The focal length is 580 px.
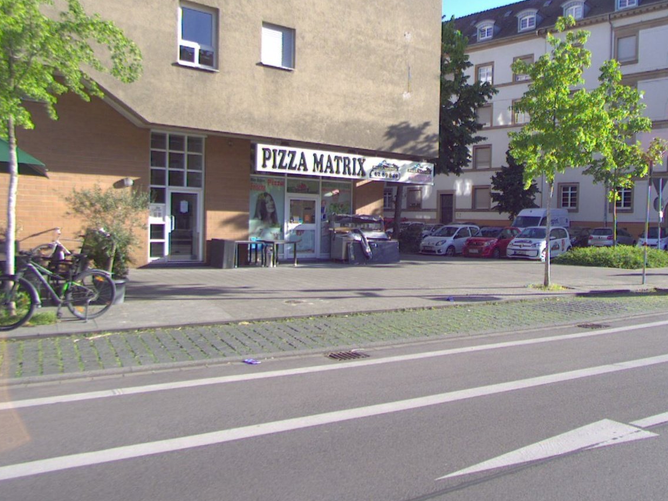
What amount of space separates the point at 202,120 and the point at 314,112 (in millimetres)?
3576

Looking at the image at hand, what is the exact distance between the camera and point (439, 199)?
4845 cm

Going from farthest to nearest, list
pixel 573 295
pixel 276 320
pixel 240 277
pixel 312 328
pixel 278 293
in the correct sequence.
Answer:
pixel 240 277
pixel 573 295
pixel 278 293
pixel 276 320
pixel 312 328

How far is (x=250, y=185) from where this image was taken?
18.7 metres

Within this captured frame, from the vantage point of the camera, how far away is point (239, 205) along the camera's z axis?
18.3 metres

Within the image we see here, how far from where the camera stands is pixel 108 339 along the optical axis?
27.1 ft

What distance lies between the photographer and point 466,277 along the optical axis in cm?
1528

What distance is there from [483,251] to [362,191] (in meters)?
6.77

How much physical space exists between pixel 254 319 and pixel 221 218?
8831mm

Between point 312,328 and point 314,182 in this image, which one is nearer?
point 312,328

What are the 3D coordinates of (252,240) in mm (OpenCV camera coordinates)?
(-2388, -290, 17637)

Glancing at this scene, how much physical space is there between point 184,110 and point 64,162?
127 inches

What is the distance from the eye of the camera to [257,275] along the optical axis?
15.0 m

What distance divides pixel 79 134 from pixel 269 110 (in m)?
5.02

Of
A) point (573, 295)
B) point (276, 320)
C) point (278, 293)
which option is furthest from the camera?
point (573, 295)

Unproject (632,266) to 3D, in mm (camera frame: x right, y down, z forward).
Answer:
(10155, 546, 18869)

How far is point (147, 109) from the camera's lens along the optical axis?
50.6ft

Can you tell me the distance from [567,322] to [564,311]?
0.70 meters

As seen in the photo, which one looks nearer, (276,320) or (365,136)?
(276,320)

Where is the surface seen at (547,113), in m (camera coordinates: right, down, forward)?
(5.34, -3.30, 13.99)

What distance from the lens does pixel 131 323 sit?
9.00 m

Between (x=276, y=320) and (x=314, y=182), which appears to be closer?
(x=276, y=320)

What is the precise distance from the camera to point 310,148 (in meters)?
18.2
